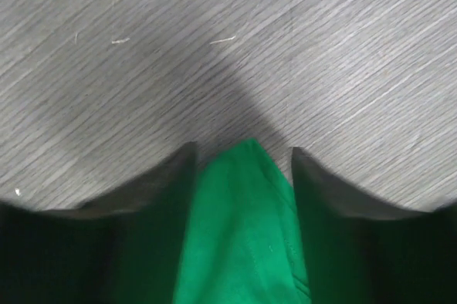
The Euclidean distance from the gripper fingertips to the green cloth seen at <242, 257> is 0.061 m.
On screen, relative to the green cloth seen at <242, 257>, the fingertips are higher.
